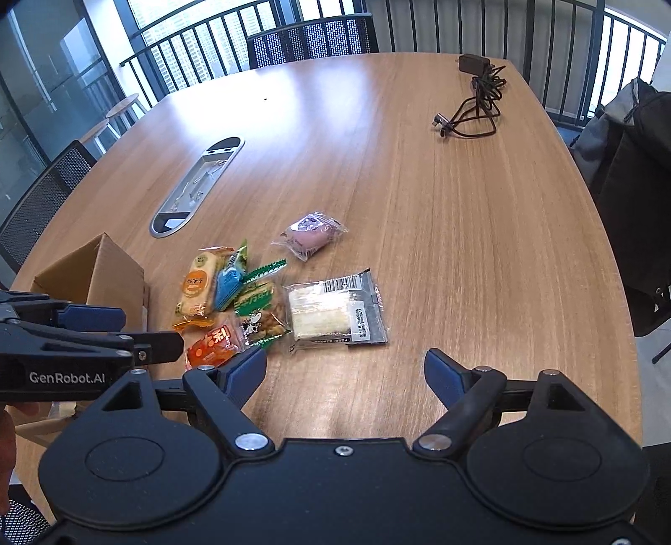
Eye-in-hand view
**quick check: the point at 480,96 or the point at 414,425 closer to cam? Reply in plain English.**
In this photo, of the point at 480,96 and the point at 414,425, the one closer to the camera is the point at 414,425.

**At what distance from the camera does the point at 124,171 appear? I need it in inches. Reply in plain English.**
The depth of the point at 124,171 is 22.8 in.

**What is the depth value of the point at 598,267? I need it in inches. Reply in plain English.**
The range from the camera to the point at 598,267 is 10.0 in.

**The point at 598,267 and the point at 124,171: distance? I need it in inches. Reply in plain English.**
The distance from the point at 598,267 to the point at 124,171 is 35.2 in.

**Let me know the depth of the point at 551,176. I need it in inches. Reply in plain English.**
In camera coordinates, the point at 551,176 has a depth of 13.4 in.

